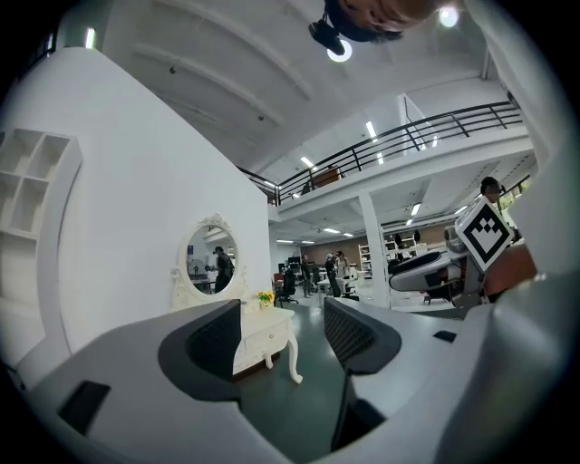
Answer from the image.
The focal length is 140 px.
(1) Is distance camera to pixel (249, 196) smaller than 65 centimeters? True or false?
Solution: false
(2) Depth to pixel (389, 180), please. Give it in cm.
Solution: roughly 225.3 centimeters
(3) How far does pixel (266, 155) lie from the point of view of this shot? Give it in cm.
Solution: roughly 481.5 centimeters
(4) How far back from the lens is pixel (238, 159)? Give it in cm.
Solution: roughly 523.6 centimeters
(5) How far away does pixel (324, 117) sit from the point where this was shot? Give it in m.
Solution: roughly 3.390 meters
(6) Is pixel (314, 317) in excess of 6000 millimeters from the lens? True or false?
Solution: false
